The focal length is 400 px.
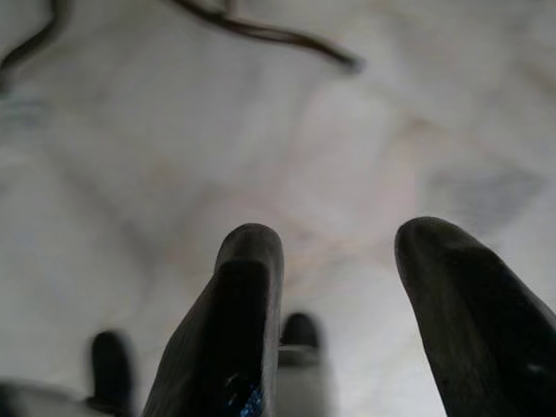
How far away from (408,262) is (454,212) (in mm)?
590

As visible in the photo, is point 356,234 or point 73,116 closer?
point 356,234

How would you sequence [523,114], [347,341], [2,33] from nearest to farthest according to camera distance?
[347,341]
[523,114]
[2,33]

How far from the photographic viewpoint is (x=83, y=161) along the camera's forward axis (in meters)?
0.73

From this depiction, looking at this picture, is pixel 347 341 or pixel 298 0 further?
pixel 298 0

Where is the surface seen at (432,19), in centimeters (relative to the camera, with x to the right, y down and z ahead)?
(28.7, -35.2, 72.5)

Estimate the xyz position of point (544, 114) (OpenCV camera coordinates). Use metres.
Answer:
(0.478, -0.168, 0.692)

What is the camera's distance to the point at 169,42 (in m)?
0.76

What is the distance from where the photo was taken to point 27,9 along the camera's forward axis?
0.79m

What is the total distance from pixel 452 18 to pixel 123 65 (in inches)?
24.59

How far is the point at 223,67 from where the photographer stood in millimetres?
735

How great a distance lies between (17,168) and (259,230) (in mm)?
793

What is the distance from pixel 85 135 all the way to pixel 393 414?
70.5 cm

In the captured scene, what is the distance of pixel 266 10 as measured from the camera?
73.8cm

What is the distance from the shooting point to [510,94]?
70.1cm

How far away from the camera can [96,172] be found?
0.72 meters

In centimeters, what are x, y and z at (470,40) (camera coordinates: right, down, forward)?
(35.6, -31.0, 71.9)

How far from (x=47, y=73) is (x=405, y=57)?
26.48 inches

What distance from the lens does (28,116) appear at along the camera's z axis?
0.75 metres

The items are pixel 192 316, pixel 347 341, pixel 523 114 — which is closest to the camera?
pixel 192 316

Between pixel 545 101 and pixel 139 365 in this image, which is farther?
pixel 545 101

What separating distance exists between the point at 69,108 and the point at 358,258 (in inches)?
23.42

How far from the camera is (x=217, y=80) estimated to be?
2.403 feet
